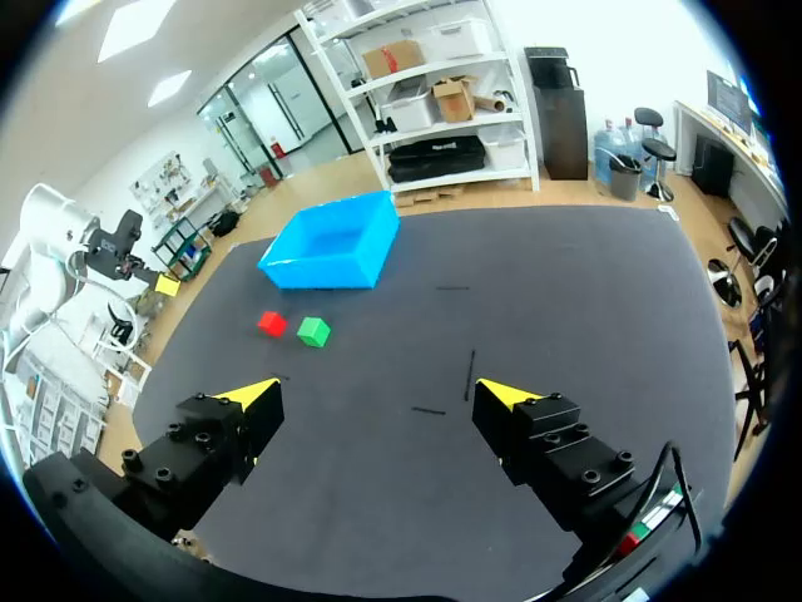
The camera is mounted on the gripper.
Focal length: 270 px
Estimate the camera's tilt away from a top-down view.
43 degrees
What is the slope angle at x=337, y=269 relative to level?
88 degrees
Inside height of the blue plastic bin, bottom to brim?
2.8 inches
